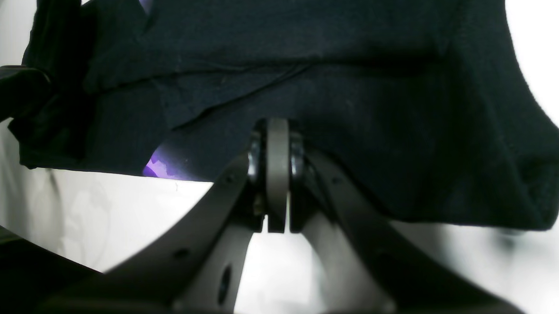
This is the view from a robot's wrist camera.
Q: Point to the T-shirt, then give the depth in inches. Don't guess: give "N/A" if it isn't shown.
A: x=357, y=85, 5.7 inches
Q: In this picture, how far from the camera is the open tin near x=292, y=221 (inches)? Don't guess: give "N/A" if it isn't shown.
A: N/A
